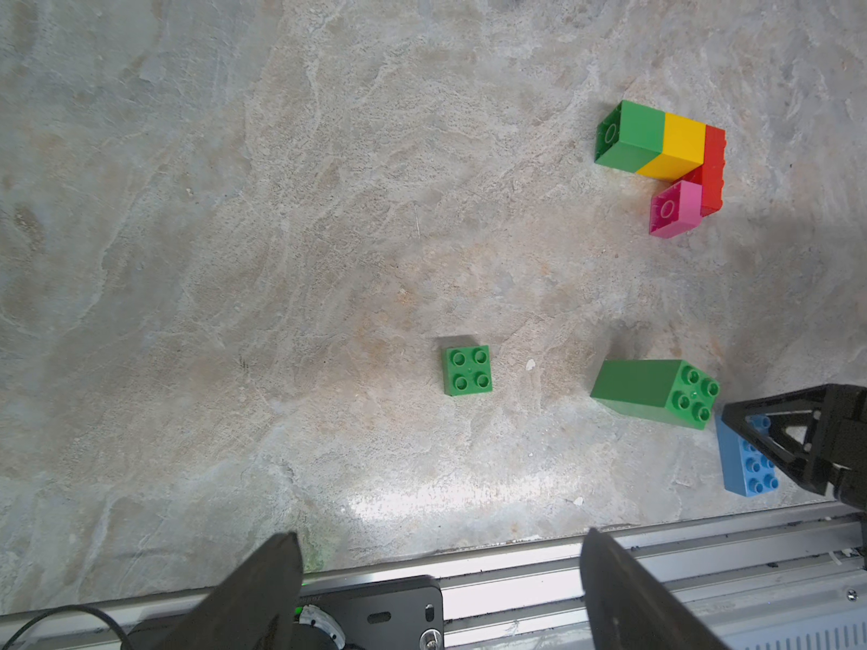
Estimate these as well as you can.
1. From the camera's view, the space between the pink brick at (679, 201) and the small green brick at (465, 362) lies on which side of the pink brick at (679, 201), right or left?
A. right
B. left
B. left
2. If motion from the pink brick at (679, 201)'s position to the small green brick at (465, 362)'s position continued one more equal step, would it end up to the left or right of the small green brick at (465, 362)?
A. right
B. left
B. left
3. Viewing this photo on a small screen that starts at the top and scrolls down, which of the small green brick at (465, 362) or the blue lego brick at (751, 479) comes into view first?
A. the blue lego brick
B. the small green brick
B. the small green brick
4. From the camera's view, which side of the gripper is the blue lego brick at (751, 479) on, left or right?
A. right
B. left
A. right
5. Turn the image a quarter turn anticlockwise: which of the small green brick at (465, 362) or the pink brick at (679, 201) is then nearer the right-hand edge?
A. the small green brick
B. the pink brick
A. the small green brick
